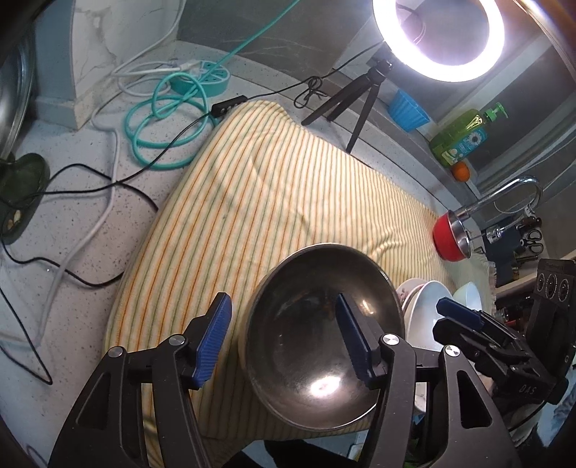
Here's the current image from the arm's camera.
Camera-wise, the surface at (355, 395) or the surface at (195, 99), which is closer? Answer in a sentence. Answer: Weighing the surface at (355, 395) against the surface at (195, 99) for camera distance, the nearer is the surface at (355, 395).
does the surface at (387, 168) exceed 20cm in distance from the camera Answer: Yes.
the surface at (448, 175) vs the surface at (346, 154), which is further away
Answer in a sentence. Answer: Comparing how far the surface at (448, 175) and the surface at (346, 154) are from the camera, the farther is the surface at (448, 175).
